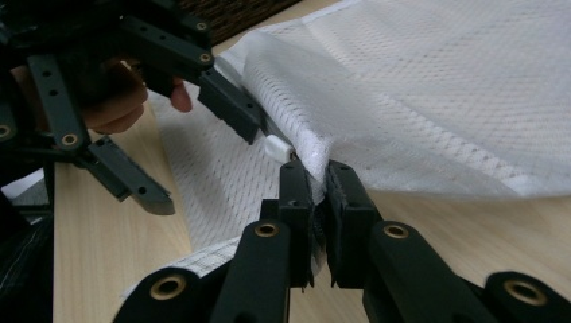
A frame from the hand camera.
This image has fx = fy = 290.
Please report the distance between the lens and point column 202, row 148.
23.4 centimetres
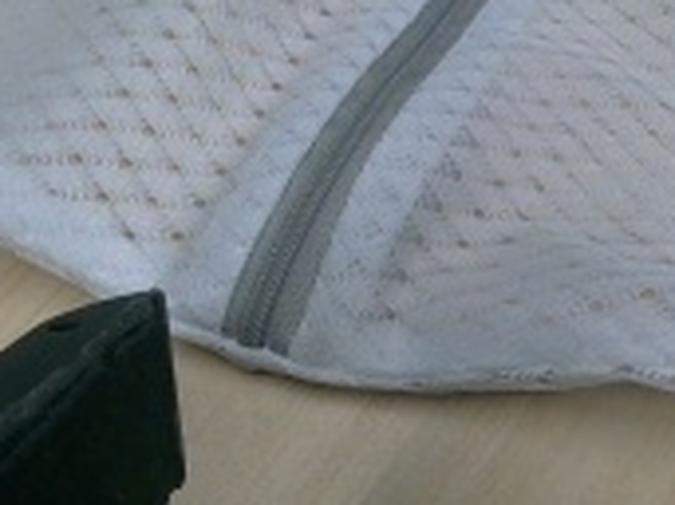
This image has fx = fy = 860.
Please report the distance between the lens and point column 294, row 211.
15.4 centimetres
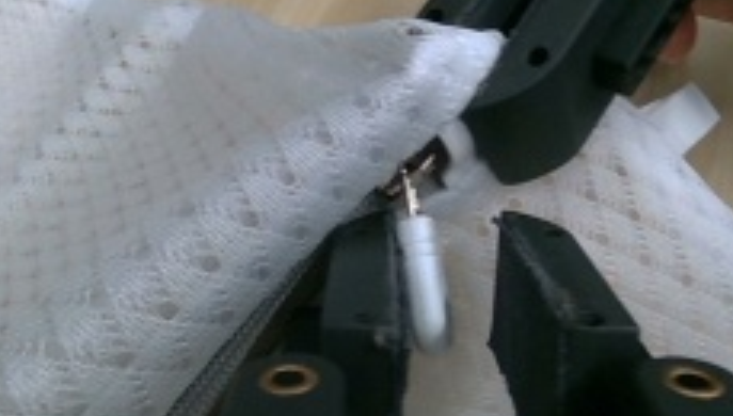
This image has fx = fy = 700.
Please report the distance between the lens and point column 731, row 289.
11.1 centimetres
